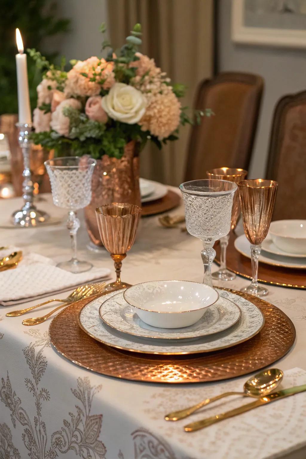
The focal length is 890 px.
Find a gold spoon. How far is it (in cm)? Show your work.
Pixel: (249, 391)
Edges: (165, 419), (283, 374)
Apparent size = √((283 - 165)² + (419 - 374)²) = 126 px
Actual size ≈ 16.0 cm
Distance from the camera = focal length · actual size / apparent size = 890 · 16.0 / 126 = 113.0 cm
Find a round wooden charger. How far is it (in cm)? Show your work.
Pixel: (170, 364)
Edges: (58, 351), (289, 348)
Apparent size = √((289 - 58)² + (351 - 348)²) = 231 px
Actual size ≈ 31.4 cm
Distance from the camera = focal length · actual size / apparent size = 890 · 31.4 / 231 = 121.0 cm
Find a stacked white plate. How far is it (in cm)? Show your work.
Pixel: (171, 341)
Edges: (80, 326), (262, 326)
Apparent size = 262 - 80 = 182 px
Actual size ≈ 25.5 cm
Distance from the camera = focal length · actual size / apparent size = 890 · 25.5 / 182 = 124.7 cm
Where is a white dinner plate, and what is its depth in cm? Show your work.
Pixel: (176, 347)
Edges: (86, 332), (260, 329)
Apparent size = √((260 - 86)² + (332 - 329)²) = 174 px
Actual size ≈ 24.1 cm
Distance from the camera = focal length · actual size / apparent size = 890 · 24.1 / 174 = 123.3 cm
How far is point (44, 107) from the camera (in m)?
1.774
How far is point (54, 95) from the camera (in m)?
1.735
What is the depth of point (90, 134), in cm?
166.4
